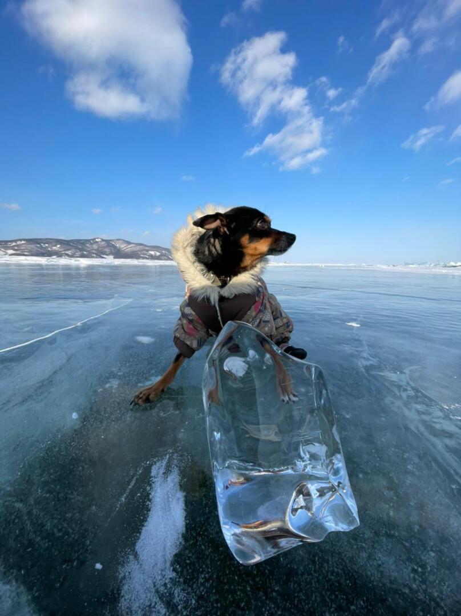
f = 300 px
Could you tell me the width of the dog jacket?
185 mm

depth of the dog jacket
446 mm

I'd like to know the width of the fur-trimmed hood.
135 mm

